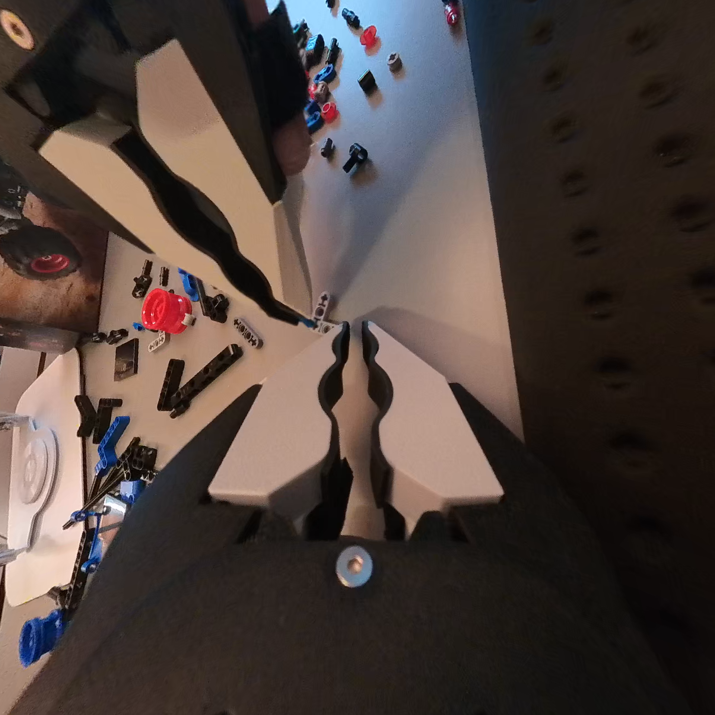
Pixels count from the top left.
**Question:** How much is the distance from point (519, 207) to point (422, 512)? (Unit: cm) Format: JSON
**Answer:** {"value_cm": 11.2}

**Question:** Camera-wise, point (519, 207) or point (446, 265), which is closer? Format: JSON
**Answer:** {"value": "point (519, 207)"}

**Question:** What's the straight distance from point (638, 391) over to point (342, 335)? (Unit: cm) Format: JSON
**Answer:** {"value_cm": 9.5}

**Question:** What's the camera's distance to point (49, 151)? (Unit: cm) Format: JSON
**Answer:** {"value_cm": 9.1}

**Question:** What distance separates point (446, 265) from point (417, 73)? (Unit: cm) Format: JSON
**Answer:** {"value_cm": 11.4}

**Question:** how far away is point (638, 391) from the camera in this shot
(Unit: cm) Format: JSON
**Answer:** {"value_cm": 8.5}

**Question:** Where along the depth axis is point (417, 73), counting from the camera? (Unit: cm) Format: JSON
**Answer:** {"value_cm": 16.3}

**Question:** distance from camera to point (422, 512)? (Unit: cm) Format: JSON
**Answer:** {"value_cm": 6.6}

